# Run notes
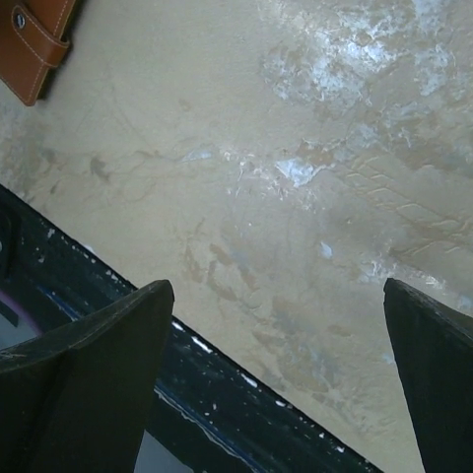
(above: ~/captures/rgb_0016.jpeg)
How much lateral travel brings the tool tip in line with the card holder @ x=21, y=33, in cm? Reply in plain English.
The arm's lateral step to align the jaws with the card holder @ x=21, y=33 is 17.7 cm to the left.
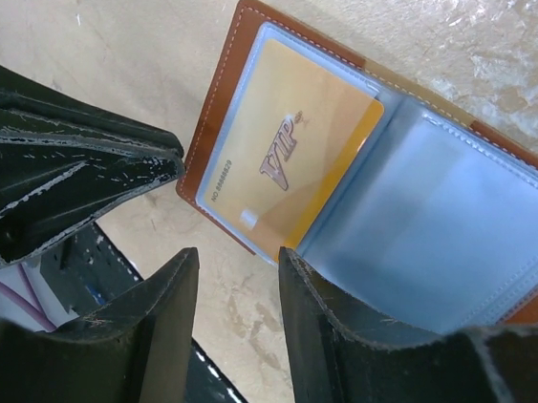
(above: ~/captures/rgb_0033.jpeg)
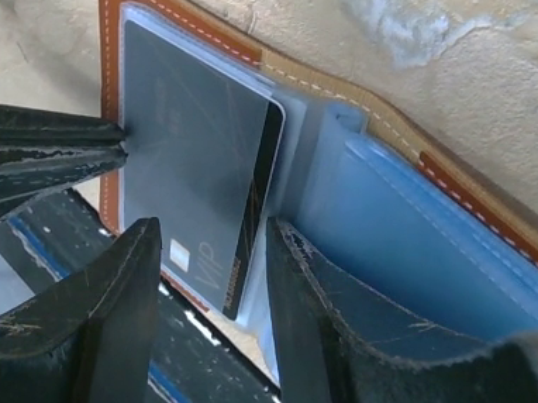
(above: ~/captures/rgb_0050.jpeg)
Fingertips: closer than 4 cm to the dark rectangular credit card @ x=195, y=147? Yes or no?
Yes
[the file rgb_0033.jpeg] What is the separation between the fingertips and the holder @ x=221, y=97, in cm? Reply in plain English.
The gap from the gripper tips to the holder @ x=221, y=97 is around 7.5 cm.
